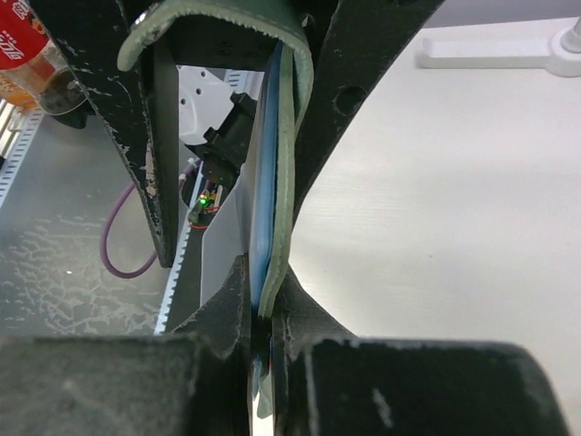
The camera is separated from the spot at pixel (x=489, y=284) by 0.424 m.
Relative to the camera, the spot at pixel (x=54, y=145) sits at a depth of 0.639 m.
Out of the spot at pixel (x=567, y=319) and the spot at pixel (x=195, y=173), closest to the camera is the spot at pixel (x=567, y=319).
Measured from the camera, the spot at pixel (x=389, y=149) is 0.512 m away.
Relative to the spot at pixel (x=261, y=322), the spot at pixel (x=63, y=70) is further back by 0.506 m.
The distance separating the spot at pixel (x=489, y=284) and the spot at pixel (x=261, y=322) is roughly 0.400 m.
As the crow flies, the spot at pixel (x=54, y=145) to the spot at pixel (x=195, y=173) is 0.284 m.
